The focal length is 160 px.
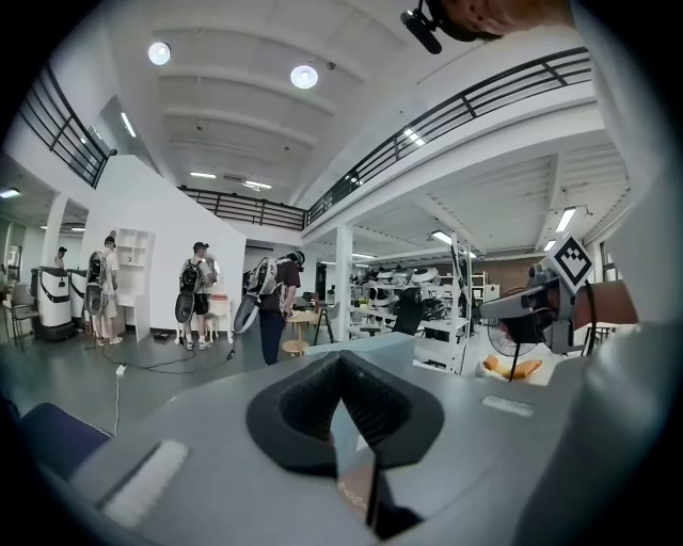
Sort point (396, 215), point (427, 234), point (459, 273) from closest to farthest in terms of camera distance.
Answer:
1. point (459, 273)
2. point (396, 215)
3. point (427, 234)

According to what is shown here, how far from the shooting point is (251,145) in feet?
15.10

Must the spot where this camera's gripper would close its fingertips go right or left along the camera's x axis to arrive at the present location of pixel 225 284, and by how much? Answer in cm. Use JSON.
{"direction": "left", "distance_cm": 226.7}

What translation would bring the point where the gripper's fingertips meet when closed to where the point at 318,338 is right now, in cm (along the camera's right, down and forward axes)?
(-47.1, 132.7, 304.3)

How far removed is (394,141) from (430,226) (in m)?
2.26

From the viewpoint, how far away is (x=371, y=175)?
3170 millimetres

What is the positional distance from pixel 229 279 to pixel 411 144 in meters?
4.05

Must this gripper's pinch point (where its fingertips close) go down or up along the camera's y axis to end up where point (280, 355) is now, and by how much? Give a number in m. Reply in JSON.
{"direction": "down", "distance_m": 1.222}

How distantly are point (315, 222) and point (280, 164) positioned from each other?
4.10 metres

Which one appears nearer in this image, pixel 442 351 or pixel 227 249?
pixel 442 351

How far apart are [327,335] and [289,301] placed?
6.281 ft

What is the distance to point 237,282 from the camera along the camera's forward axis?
2.90m

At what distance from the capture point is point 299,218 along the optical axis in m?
5.38

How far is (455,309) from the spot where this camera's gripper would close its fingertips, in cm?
175.1

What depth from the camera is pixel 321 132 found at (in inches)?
177.05

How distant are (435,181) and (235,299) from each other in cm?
381.9

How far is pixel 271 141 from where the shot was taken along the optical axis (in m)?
4.59

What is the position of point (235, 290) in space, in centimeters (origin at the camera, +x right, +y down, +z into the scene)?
(-211.1, 37.8, 287.1)

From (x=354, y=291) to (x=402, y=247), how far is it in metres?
3.23

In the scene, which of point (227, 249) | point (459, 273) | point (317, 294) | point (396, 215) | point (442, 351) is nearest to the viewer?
point (459, 273)

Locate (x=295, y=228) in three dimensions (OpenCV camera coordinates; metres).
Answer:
(-1.568, -1.473, 5.280)

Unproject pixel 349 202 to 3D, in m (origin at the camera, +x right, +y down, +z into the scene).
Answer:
(0.156, -1.291, 2.831)

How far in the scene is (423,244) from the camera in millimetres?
5193

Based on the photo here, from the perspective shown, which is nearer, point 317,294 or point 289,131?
point 289,131

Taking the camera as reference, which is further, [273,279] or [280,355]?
[280,355]

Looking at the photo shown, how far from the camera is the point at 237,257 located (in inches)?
114.96

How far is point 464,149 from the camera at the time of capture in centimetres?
119.9
